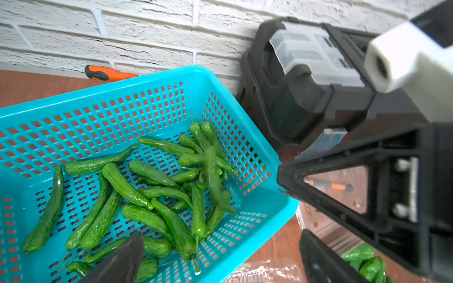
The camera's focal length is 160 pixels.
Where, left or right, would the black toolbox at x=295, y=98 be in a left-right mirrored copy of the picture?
Left
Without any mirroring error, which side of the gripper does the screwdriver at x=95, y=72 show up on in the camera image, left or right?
Left
